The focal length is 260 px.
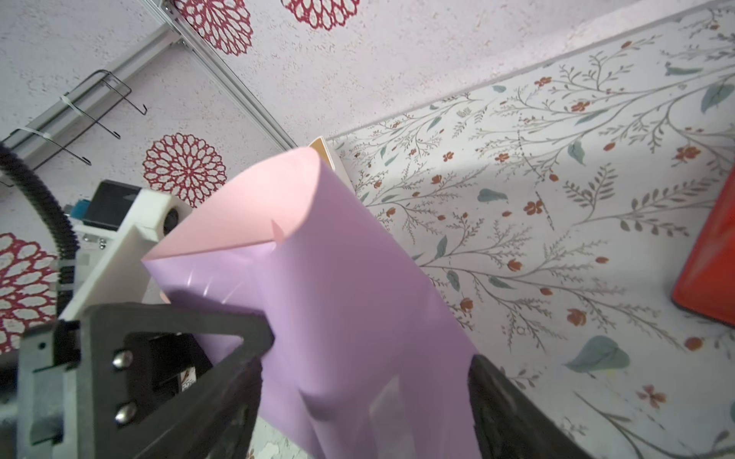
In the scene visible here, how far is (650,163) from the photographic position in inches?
8.40

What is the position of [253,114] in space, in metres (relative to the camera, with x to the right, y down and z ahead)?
(-0.317, -0.292, 0.733)

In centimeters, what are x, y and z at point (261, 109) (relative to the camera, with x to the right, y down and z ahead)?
(-29.3, -30.4, 73.0)

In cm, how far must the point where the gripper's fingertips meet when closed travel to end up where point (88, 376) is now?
10.8

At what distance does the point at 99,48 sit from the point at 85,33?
0.027 meters

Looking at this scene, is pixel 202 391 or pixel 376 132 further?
pixel 376 132

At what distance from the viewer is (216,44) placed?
0.618 meters

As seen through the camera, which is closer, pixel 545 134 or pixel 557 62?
pixel 545 134

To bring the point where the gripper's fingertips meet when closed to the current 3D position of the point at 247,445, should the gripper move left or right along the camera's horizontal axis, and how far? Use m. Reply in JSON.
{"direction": "left", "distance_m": 0.040}

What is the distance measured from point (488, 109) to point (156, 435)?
43.2cm

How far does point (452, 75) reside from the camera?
18.31 inches

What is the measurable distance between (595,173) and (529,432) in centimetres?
26.0

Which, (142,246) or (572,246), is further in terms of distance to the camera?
(572,246)

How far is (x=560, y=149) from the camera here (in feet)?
0.881

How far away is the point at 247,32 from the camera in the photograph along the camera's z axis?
55.8cm

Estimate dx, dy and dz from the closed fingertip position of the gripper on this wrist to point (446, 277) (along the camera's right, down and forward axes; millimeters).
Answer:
(83, -1, 168)

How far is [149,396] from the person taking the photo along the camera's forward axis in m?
0.108

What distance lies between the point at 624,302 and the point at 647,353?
3.1 centimetres

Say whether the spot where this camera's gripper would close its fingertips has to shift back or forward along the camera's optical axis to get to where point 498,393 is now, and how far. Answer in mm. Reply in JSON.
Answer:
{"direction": "back", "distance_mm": 20}

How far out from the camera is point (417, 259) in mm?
296

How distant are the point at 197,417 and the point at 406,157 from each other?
401 millimetres

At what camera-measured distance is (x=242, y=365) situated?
0.083m

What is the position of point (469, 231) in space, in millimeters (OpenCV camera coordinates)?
(113, 7, 277)

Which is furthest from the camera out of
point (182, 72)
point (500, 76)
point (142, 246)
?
point (182, 72)

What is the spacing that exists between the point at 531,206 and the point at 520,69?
273mm

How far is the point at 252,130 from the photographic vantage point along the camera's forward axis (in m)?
0.742

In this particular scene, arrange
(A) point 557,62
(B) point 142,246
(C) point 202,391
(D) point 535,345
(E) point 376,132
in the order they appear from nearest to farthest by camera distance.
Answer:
(C) point 202,391 → (B) point 142,246 → (D) point 535,345 → (A) point 557,62 → (E) point 376,132
